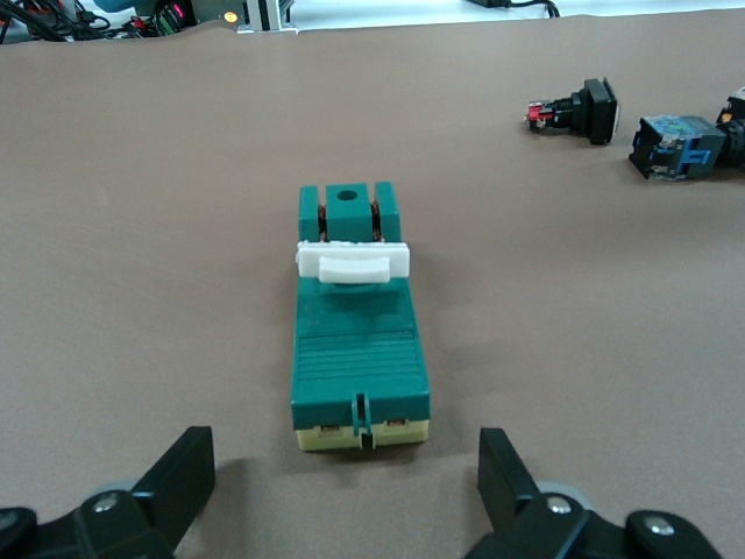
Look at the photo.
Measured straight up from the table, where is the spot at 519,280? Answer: It's 0.000 metres up.
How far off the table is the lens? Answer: The camera is at 0.146 metres.
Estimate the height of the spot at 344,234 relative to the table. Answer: It's 0.040 metres up.
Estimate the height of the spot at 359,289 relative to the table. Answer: Its height is 0.031 metres.
